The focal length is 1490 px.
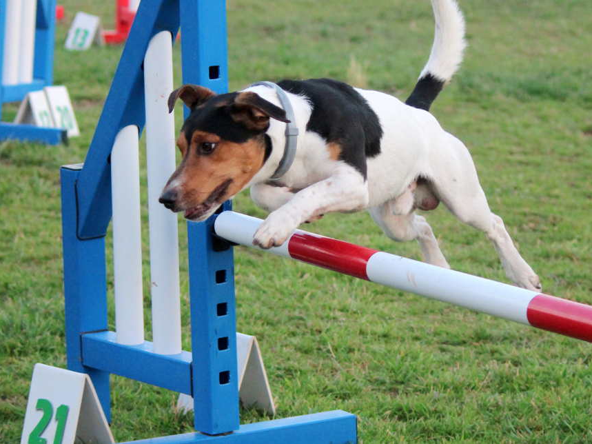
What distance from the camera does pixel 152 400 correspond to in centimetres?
614

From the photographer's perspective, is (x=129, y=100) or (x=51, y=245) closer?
(x=129, y=100)

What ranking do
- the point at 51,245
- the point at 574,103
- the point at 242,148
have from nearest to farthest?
the point at 242,148 → the point at 51,245 → the point at 574,103

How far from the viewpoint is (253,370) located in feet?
19.1

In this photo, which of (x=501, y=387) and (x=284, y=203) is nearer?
(x=284, y=203)

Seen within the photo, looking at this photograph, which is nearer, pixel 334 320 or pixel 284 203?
pixel 284 203

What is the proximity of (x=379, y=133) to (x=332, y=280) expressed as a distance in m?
3.74

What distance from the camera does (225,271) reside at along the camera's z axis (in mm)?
4784

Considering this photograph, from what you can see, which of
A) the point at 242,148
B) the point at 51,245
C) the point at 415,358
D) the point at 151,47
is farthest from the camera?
the point at 51,245

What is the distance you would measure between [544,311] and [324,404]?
2.66 metres

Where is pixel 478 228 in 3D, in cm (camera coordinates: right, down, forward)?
(68, 2, 557)

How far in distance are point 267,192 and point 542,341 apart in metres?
2.89

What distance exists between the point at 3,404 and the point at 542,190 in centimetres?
600

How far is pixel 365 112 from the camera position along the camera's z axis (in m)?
4.69

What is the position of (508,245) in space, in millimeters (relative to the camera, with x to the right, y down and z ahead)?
(806, 88, 5667)

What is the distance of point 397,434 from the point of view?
5527mm

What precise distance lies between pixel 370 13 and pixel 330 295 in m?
16.0

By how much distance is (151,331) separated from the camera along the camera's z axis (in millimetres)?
7251

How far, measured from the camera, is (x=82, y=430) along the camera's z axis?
5.26 metres

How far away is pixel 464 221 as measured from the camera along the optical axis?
5509 mm

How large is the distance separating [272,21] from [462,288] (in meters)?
18.4

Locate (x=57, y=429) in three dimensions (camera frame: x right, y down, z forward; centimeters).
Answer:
(-81, 70, 506)

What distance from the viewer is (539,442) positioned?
17.9 feet
